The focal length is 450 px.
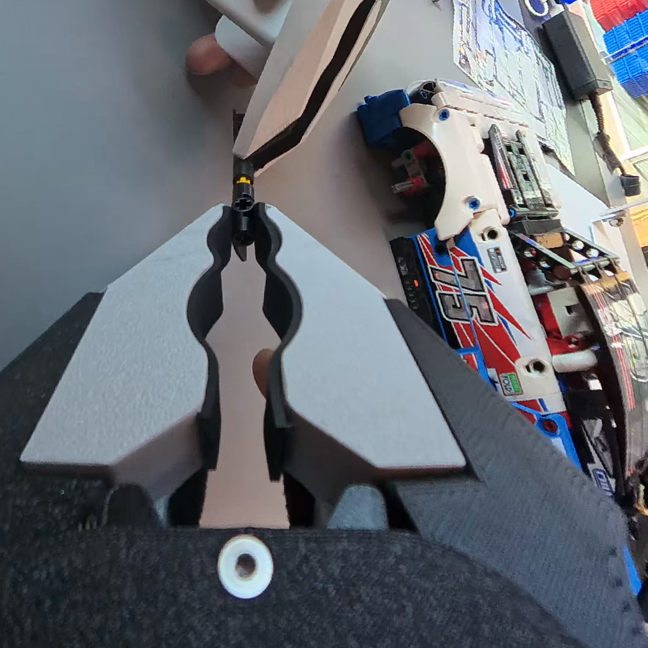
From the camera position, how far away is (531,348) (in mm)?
232

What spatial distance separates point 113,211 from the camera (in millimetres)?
143

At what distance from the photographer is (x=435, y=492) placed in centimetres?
6.9

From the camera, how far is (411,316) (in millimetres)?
95

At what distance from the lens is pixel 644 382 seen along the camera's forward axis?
24.7 centimetres

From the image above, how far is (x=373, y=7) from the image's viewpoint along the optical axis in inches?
6.67

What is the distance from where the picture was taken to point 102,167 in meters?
0.142

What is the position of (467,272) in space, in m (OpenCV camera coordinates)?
(0.068, -0.031, 0.238)

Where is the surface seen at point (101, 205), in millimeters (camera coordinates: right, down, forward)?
(-77, -42, 140)

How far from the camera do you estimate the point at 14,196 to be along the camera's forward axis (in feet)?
0.397

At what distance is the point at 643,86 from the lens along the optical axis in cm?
434.0
